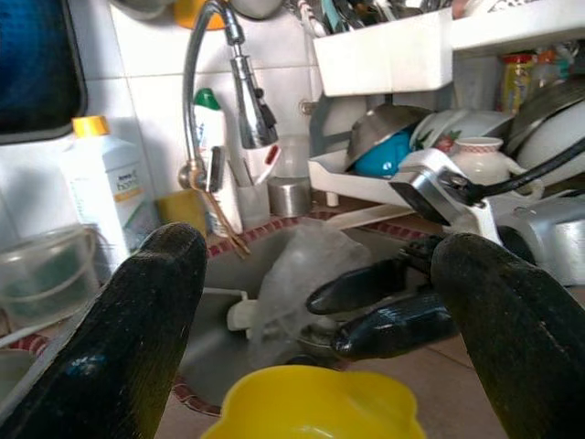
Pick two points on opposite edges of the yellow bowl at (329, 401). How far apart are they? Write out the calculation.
True span ≈ 11.1 cm
Endpoints: (224, 401), (416, 401)
Span in the image = 416 - 224 = 192 px
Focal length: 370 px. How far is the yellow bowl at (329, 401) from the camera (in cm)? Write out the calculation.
Depth = focal length · true span / span in the image = 370 · 11.1 / 192 = 21.4 cm
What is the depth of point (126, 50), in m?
0.539
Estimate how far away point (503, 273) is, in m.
0.074
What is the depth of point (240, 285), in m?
0.645
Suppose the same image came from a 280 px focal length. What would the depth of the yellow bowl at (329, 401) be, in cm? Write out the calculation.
Depth = focal length · true span / span in the image = 280 · 11.1 / 192 = 16.2 cm
